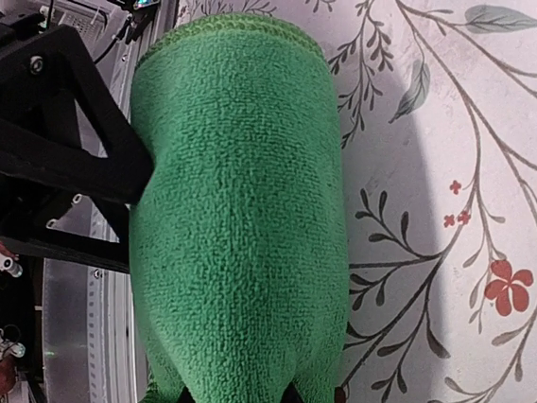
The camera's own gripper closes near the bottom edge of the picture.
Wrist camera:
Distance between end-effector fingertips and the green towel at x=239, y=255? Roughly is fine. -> 0.05m
